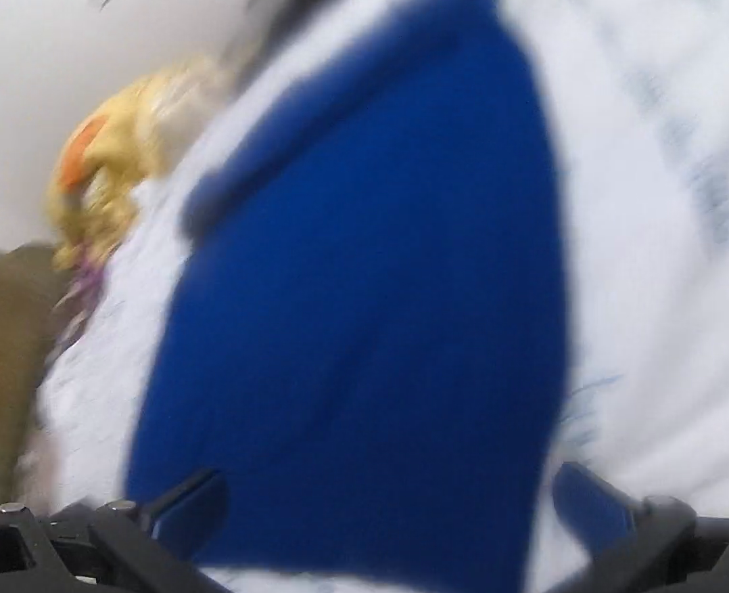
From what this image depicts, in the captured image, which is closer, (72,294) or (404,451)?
(404,451)

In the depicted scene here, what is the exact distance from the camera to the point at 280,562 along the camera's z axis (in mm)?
227

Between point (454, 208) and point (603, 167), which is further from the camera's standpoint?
point (454, 208)

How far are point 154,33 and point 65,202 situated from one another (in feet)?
4.497

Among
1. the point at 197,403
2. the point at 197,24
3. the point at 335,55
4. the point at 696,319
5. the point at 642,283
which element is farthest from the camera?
the point at 197,24

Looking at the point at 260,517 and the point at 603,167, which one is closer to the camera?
the point at 603,167

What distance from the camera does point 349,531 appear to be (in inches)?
8.15

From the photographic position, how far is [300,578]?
0.212 m

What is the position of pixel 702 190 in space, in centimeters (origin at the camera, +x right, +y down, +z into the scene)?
(12.7, -4.5, 15.9)

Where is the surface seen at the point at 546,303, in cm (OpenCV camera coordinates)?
(7.1, 0.2, 18.9)

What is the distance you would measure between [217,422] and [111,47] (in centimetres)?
236.9

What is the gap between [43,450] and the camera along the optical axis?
33.33 inches

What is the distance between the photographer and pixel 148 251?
77.9 cm

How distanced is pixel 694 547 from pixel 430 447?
13.6 cm

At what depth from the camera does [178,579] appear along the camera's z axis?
6.2 cm

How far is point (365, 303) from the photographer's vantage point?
0.272 m

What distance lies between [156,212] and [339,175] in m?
0.606

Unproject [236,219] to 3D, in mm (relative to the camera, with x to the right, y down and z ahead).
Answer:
(-130, -79, 499)

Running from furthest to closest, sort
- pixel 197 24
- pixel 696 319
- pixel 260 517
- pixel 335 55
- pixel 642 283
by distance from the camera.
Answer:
1. pixel 197 24
2. pixel 335 55
3. pixel 260 517
4. pixel 642 283
5. pixel 696 319

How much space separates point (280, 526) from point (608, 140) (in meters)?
0.249

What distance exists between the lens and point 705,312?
137 millimetres

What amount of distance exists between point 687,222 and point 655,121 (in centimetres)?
6.3

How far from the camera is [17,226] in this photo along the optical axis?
223.6 cm
